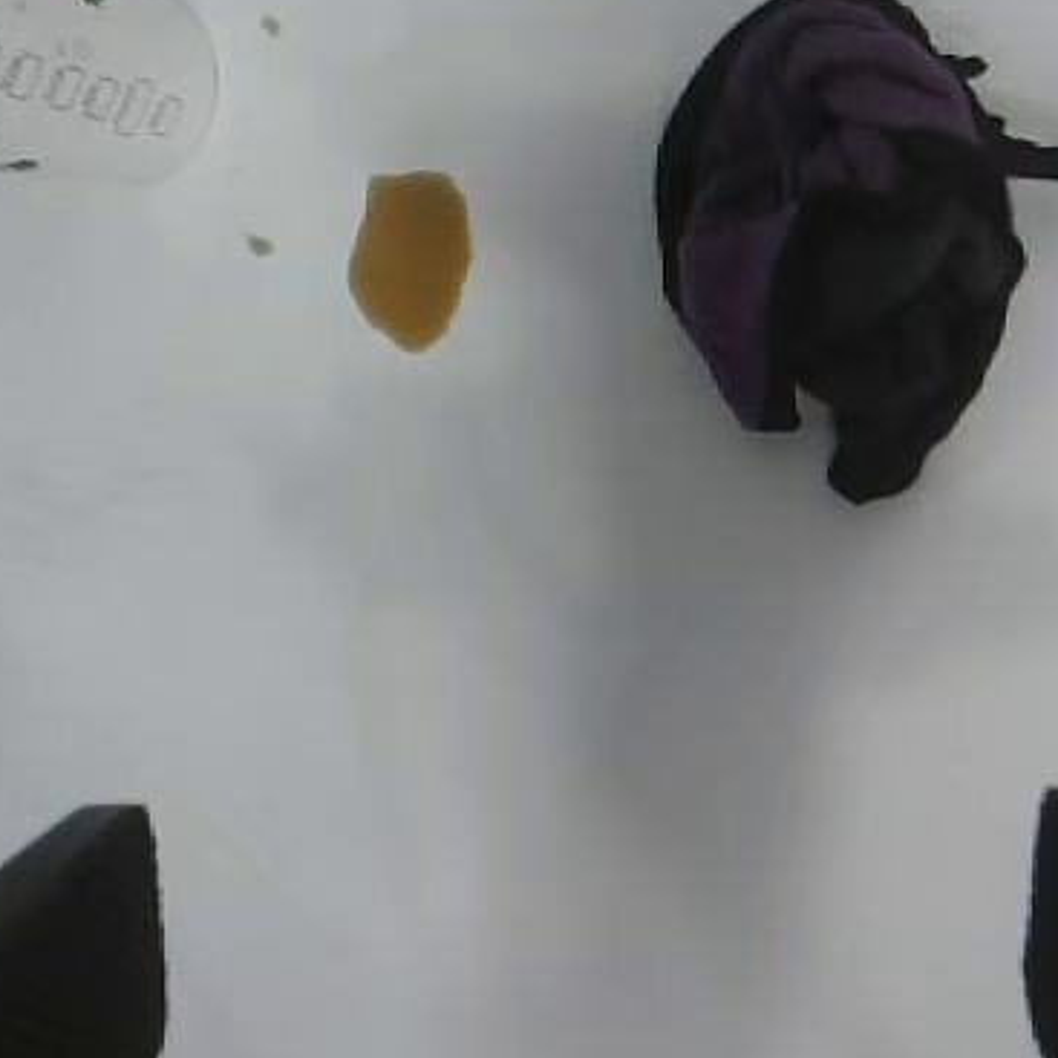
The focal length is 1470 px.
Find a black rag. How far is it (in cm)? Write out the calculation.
Pixel: (846, 229)
Edges: (735, 24), (1013, 293)
Span in the image = √((1013 − 735)² + (293 − 24)²) = 387 px
Real span ≈ 8.2 cm
Depth = focal length × real span / span in the image = 1470 × 8.2 / 387 = 31.1 cm
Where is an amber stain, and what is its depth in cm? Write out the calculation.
Pixel: (407, 260)
Edges: (391, 338), (432, 173)
Span in the image = √((432 − 391)² + (338 − 173)²) = 170 px
Real span ≈ 4.5 cm
Depth = focal length × real span / span in the image = 1470 × 4.5 / 170 = 38.9 cm
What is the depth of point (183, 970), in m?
0.426
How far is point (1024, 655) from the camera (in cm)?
32.0
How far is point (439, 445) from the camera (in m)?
0.395
